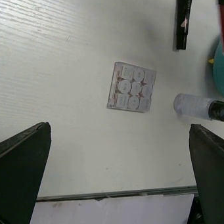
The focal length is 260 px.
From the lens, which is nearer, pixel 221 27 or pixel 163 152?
pixel 221 27

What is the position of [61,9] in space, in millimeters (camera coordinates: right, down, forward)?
(-60, -124, 309)

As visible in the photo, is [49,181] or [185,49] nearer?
[49,181]

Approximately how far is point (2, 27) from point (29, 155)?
20.7 centimetres

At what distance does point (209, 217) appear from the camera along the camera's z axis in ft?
0.367

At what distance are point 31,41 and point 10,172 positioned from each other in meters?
0.226

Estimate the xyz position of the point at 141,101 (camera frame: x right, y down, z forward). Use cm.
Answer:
(4.5, -1.6, 38.5)

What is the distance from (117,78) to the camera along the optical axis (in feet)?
1.185

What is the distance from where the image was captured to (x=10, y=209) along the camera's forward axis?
0.344ft

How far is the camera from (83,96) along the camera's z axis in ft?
1.128

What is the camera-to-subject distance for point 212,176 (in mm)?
106

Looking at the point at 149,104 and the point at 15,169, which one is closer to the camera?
the point at 15,169

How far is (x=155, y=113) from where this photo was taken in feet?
1.370

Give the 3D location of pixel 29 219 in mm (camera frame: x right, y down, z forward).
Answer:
(-39, 51, 126)

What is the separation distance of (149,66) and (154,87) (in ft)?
0.119

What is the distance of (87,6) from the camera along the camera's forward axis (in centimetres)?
32.5

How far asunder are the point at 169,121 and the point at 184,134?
0.162 feet

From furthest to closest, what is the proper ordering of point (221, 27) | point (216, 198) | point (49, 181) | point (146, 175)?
point (146, 175)
point (49, 181)
point (221, 27)
point (216, 198)

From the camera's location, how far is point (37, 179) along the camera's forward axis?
5.24 inches

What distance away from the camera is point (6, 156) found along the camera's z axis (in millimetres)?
100

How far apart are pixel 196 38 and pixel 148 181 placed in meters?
0.260

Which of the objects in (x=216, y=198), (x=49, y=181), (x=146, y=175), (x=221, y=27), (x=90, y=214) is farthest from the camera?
(x=146, y=175)

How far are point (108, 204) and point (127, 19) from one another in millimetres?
273
